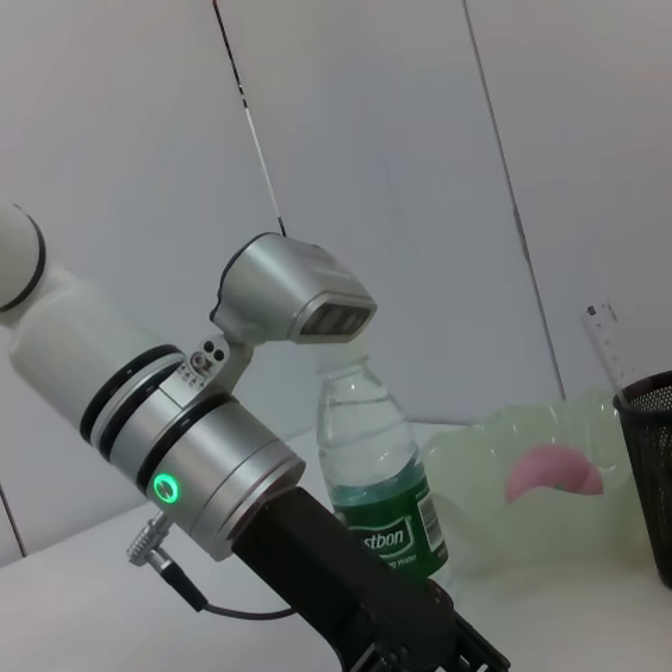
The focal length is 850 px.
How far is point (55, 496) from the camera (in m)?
0.92
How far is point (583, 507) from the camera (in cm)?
50.5
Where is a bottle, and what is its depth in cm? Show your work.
Pixel: (375, 483)
Endpoints: (326, 486), (418, 458)
Size in the image = sqrt((418 - 326)^2 + (486 - 458)^2) = 96 px
Actual size ≈ 5.6 cm
Distance = focal length * actual size / size in the image = 850 * 5.6 / 96 = 49.6 cm
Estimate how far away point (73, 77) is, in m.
0.94
